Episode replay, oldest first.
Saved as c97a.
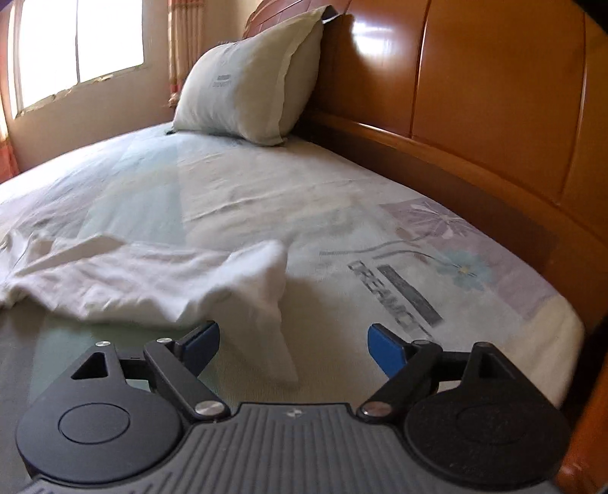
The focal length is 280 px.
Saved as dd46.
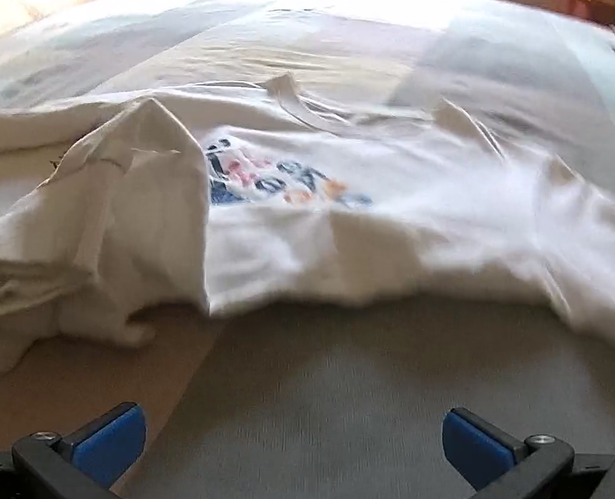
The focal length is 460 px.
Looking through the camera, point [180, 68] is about 53 cm away.
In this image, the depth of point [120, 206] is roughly 18 cm.
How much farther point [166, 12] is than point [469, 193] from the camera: 58 cm.
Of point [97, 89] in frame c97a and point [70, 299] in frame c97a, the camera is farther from point [97, 89] in frame c97a.
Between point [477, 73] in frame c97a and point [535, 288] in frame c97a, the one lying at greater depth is point [477, 73] in frame c97a.
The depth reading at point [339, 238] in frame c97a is 27 cm.
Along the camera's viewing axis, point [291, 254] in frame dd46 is 23 cm out.
